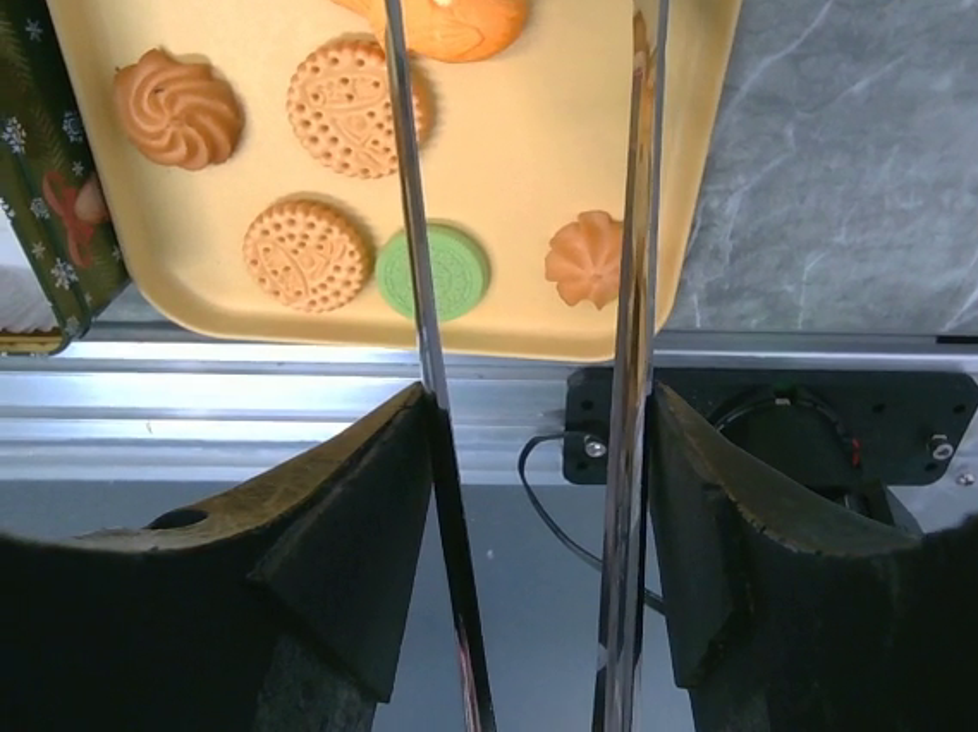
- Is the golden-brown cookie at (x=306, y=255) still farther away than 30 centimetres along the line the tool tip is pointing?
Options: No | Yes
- No
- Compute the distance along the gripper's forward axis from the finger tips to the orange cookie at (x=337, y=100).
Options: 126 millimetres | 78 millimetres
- 126 millimetres
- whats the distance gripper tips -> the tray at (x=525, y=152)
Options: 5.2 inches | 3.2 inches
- 5.2 inches
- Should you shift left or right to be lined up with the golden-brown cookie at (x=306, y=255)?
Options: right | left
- left
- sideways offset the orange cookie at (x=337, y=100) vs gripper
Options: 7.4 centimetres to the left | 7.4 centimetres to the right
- 7.4 centimetres to the left
